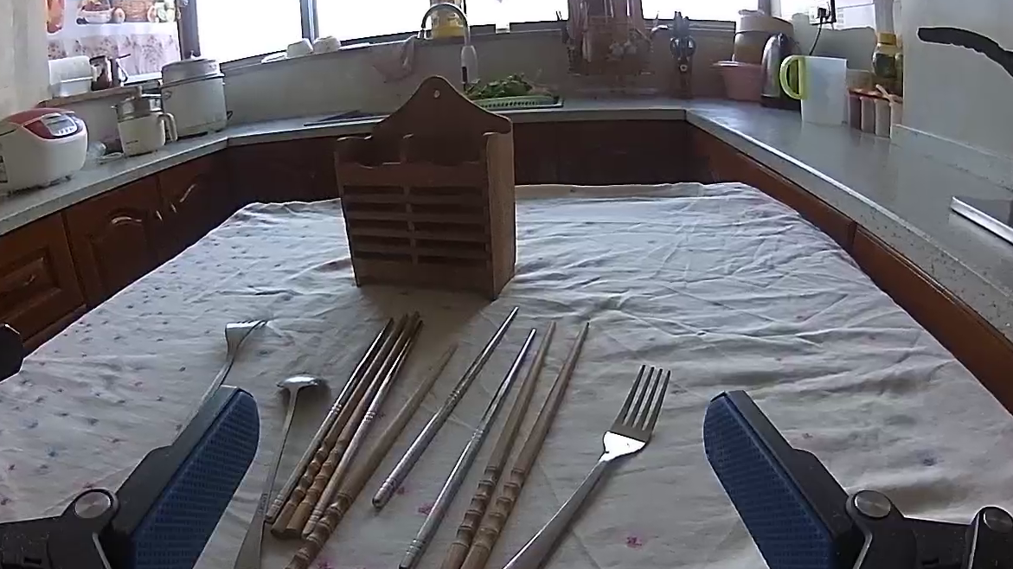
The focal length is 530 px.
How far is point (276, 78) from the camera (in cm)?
212.6
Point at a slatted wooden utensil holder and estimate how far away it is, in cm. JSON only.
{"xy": [426, 187], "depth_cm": 44.5}
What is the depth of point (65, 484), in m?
0.22
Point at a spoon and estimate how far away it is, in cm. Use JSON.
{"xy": [249, 558], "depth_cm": 19.6}
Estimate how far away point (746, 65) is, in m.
1.52
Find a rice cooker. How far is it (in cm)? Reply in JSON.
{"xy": [42, 144], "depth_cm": 103.2}
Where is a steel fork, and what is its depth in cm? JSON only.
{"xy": [633, 425], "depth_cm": 27.8}
